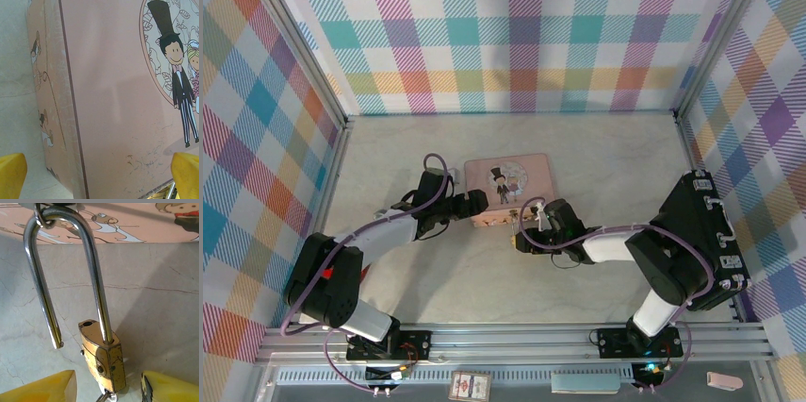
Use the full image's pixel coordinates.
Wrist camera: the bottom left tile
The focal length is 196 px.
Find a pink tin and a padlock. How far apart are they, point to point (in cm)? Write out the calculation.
Pink tin: at (147, 216), depth ≈ 7.1 cm
Padlock: at (102, 358), depth ≈ 9.1 cm
Difference in the image plane ≈ 6.0 cm
Depth difference = 9.1 - 7.1 = 2.0 cm
Distance = √(difference in the image plane² + depth difference²) = √(6.0² + 2.0²) = 6.3 cm
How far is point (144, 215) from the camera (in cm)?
7.0
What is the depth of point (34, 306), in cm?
16.4
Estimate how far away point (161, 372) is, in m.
0.09
